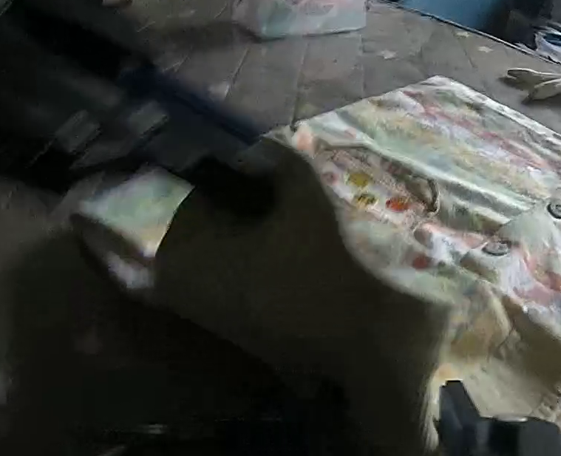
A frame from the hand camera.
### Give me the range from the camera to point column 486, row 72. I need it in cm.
49.6 centimeters

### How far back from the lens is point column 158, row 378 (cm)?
20.3 centimeters

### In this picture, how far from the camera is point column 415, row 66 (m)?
0.496 meters

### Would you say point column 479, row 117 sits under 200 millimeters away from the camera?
no

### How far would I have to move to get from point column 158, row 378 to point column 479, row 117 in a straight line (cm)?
31.0 centimeters

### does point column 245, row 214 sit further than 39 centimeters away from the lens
no

